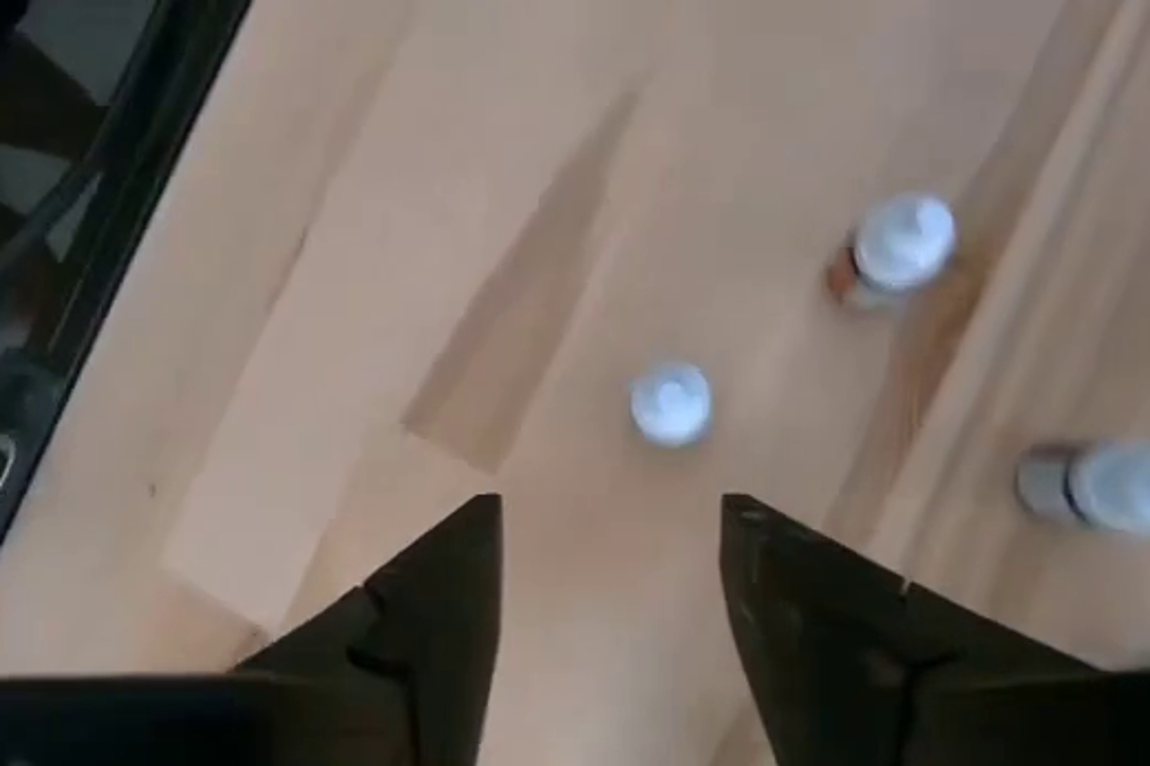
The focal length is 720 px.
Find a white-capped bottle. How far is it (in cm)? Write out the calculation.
Pixel: (895, 261)
Endpoints: (863, 223), (924, 284)
Span in the image = √((924 - 863)² + (284 - 223)²) = 86 px
Real span ≈ 1.8 cm
Depth = focal length · real span / span in the image = 720 · 1.8 / 86 = 15.1 cm
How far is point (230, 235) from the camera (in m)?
0.215
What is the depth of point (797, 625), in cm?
7.8
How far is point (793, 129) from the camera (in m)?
0.191
